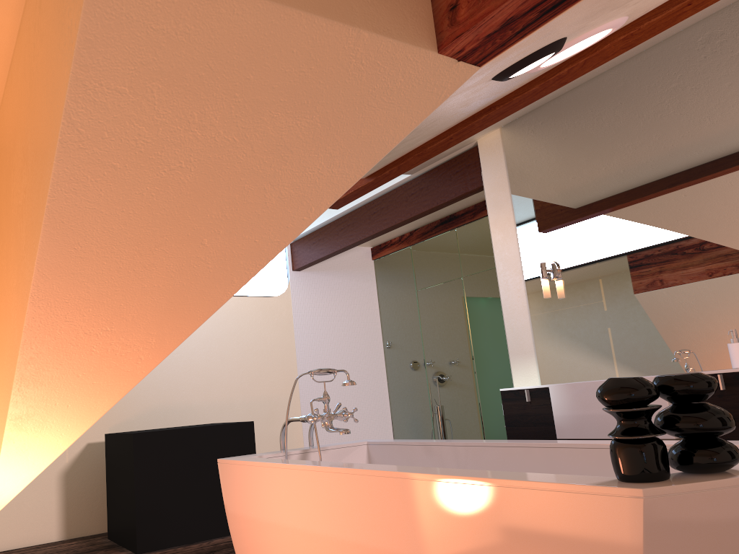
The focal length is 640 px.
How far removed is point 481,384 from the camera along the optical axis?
571 cm

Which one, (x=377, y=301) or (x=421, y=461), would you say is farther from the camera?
(x=377, y=301)

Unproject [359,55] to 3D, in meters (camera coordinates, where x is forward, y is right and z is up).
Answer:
(1.28, -0.02, 0.49)

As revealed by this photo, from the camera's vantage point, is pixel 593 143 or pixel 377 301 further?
pixel 377 301

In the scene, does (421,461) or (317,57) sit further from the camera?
(421,461)

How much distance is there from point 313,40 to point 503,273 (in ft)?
10.0

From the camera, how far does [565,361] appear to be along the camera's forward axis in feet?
12.1

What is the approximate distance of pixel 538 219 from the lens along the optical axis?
386cm

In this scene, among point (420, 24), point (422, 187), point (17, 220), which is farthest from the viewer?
point (422, 187)

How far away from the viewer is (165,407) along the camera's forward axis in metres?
5.51

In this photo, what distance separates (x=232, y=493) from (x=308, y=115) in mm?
1900

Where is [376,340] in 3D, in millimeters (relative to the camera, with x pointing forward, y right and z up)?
(6898, 74, -405)

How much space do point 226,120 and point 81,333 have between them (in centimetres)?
71

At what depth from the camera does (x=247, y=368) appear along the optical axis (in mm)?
5997

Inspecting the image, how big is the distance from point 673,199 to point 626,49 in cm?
107

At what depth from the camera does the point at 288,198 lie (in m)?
1.50

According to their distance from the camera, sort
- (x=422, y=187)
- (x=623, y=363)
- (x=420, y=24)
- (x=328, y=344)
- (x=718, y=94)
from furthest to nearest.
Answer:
(x=328, y=344)
(x=422, y=187)
(x=623, y=363)
(x=718, y=94)
(x=420, y=24)

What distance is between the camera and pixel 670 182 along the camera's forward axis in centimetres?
319

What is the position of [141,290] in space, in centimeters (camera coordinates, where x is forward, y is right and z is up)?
(156, -56, 3)

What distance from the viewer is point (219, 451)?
4.57 m

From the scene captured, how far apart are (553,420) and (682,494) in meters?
2.16

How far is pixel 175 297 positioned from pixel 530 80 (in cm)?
175

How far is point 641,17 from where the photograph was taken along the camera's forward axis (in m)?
2.23
